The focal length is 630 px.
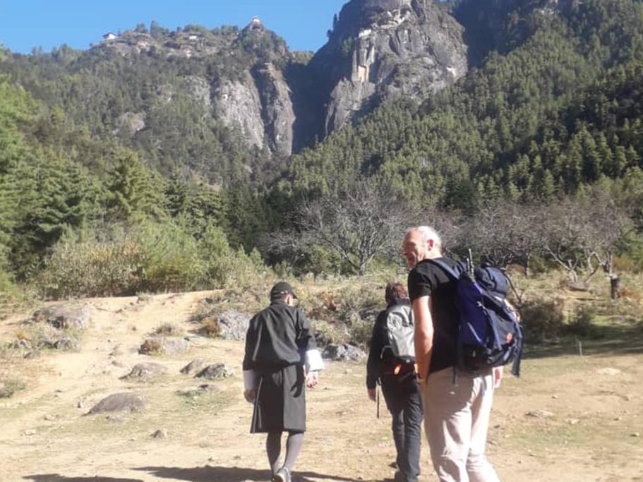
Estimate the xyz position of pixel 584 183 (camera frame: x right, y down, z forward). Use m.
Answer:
(20.43, -4.49, 49.14)

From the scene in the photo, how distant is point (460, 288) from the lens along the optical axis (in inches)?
114

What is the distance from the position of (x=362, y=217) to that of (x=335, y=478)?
75.5 feet

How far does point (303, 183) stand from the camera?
75.9 meters

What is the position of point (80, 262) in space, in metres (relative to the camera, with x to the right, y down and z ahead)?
(-6.86, 0.60, 18.02)

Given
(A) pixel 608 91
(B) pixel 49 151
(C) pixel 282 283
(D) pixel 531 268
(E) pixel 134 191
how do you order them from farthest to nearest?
1. (A) pixel 608 91
2. (B) pixel 49 151
3. (E) pixel 134 191
4. (D) pixel 531 268
5. (C) pixel 282 283

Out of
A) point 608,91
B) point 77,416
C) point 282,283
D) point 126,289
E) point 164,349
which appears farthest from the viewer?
point 608,91

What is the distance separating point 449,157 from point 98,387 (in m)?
73.4

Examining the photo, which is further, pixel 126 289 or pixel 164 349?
pixel 126 289

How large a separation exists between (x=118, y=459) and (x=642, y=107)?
6169 cm

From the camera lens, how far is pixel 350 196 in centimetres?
2872

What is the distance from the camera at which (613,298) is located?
15.3 m

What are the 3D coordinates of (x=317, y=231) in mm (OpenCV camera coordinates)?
(-160, -450, 28828)

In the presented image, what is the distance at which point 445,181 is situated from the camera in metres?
68.8

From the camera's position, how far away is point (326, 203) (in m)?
30.7

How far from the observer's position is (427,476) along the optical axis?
471 cm

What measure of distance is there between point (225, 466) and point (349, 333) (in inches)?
318

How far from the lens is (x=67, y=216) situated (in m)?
32.3

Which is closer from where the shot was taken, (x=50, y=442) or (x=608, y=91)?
(x=50, y=442)

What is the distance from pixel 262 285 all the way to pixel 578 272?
1342cm

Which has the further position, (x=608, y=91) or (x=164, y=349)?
(x=608, y=91)

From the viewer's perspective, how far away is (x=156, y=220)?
41.4m

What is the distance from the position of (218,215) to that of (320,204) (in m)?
19.5
